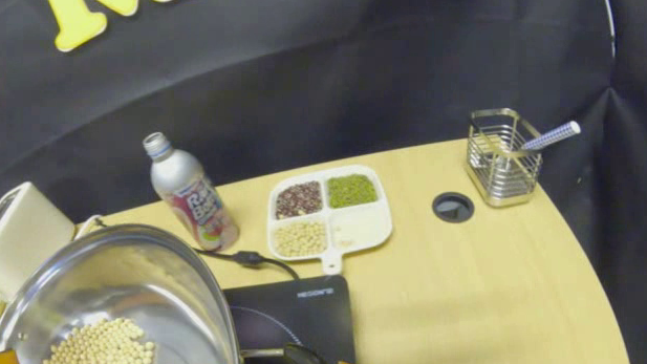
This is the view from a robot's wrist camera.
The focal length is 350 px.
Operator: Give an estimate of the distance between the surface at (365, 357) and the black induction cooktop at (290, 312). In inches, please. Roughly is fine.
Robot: 3 inches
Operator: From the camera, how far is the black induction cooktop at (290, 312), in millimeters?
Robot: 290 millimeters
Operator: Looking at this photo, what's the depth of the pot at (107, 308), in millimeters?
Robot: 217 millimeters
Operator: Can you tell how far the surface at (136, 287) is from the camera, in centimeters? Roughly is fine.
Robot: 22 centimeters
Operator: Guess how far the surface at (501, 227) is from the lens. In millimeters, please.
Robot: 370 millimeters
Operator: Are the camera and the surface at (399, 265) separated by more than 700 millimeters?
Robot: no
